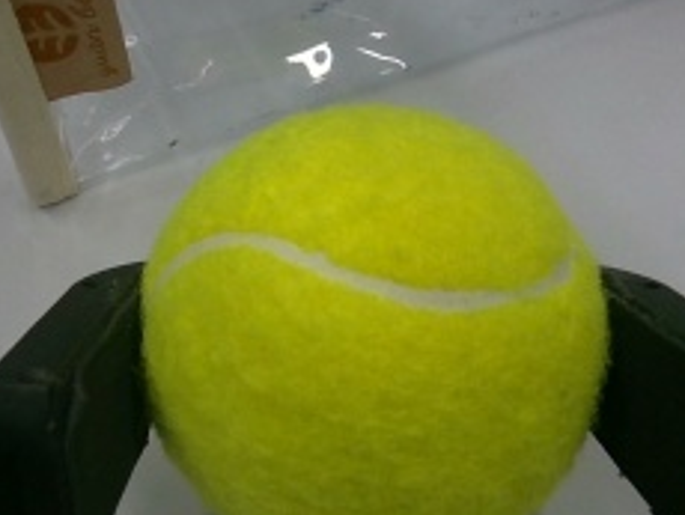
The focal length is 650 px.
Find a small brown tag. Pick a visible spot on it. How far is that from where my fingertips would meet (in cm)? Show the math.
Where the fingertips would meet: at (359, 304), depth ~ 11.2 cm
Small brown tag: at (64, 22), depth ~ 11.7 cm
Ahead = object depth - fingertip depth = 11.7 - 11.2 = 0.5 cm
Right of the fingertips ~ -5.3 cm
Down from the fingertips ~ -5.1 cm
Total distance = sqrt(ahead**2 + right**2 + down**2) = sqrt(0.5**2 + (-5.3)**2 + (-5.1)**2) = 7.4 cm
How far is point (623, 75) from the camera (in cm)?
16.8
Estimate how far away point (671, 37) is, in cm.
17.5
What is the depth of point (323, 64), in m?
0.173
